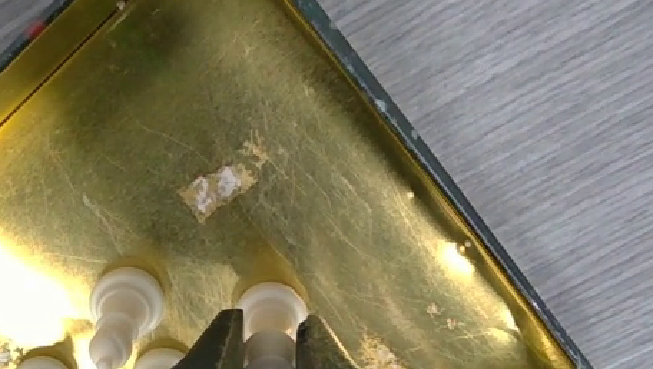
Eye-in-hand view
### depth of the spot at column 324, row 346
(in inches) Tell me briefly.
Roughly 4.4 inches.

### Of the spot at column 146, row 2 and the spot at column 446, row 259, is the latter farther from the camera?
yes

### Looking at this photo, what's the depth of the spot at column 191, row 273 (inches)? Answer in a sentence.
Its depth is about 6.5 inches.

